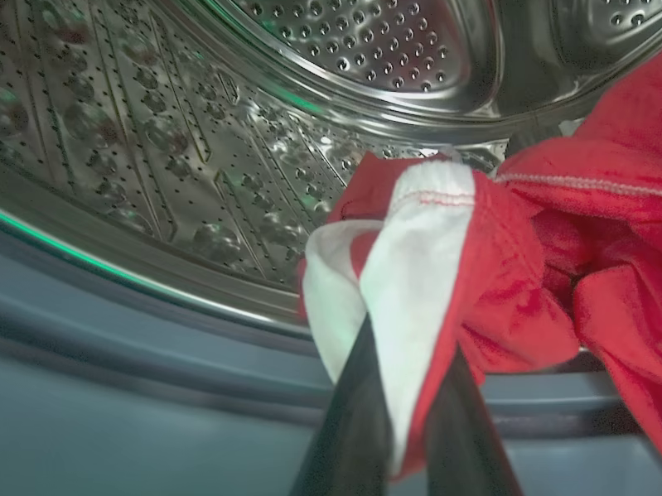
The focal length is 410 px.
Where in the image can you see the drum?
(340,23)

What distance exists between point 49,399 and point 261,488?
2.48 inches

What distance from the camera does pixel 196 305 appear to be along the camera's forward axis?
0.15 meters

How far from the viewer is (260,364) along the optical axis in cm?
14.5

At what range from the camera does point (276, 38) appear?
352 mm

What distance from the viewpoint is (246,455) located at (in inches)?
5.07

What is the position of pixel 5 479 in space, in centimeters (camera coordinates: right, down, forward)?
(-7.6, 5.5, 10.3)

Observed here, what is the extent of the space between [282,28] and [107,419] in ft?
1.06

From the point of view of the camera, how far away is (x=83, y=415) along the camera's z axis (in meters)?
0.12

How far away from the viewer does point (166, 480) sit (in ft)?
0.39

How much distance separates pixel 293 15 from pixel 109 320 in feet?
0.97

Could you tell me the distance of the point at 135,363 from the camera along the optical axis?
134 millimetres

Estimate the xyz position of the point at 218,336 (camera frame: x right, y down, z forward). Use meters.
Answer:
(-0.038, 0.031, 0.147)

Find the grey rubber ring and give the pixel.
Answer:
(82, 338)

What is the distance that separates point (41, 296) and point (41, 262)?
0.040 ft

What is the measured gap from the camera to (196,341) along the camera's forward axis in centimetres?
14.4
